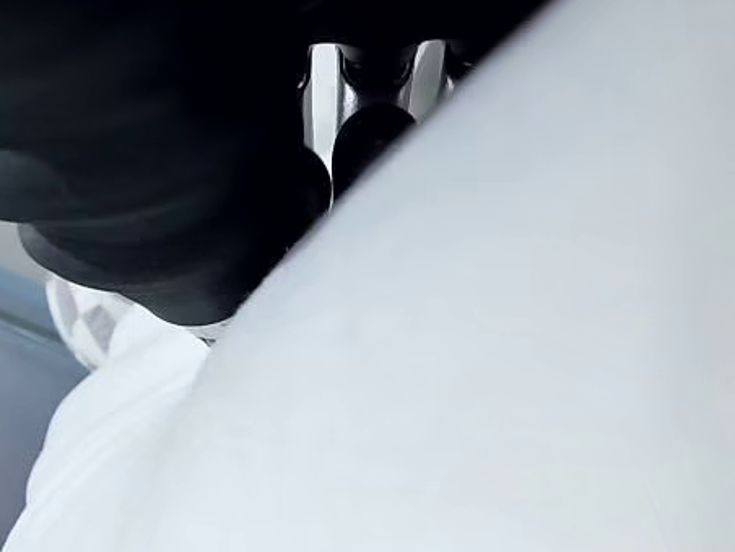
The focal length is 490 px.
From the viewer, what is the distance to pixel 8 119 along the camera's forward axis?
4.8 centimetres

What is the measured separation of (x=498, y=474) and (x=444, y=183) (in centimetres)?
4.6

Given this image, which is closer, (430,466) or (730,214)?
(730,214)

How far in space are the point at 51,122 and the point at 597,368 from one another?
81mm

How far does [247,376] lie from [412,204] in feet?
0.116

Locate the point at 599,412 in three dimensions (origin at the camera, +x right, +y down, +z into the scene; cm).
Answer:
(3.5, 2.1, 7.7)

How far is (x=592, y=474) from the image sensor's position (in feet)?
0.243

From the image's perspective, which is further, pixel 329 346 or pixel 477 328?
pixel 477 328

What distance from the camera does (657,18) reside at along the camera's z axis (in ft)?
0.230

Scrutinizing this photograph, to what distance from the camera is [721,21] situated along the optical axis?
0.068 m

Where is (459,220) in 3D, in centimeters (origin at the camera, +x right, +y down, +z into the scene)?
(1.2, -0.7, 6.9)

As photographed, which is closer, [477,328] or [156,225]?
[156,225]

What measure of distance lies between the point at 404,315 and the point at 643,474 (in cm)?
4.5

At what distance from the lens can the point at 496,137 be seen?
0.232 ft

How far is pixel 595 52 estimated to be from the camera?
0.070 meters

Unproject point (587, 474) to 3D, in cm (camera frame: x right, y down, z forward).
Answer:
(3.2, 2.9, 7.4)

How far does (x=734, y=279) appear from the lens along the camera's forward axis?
0.208ft

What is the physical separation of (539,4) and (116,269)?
0.074 meters

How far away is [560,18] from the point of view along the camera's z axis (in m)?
0.075

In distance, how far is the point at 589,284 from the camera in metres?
0.072

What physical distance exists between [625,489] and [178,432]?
2.54 inches
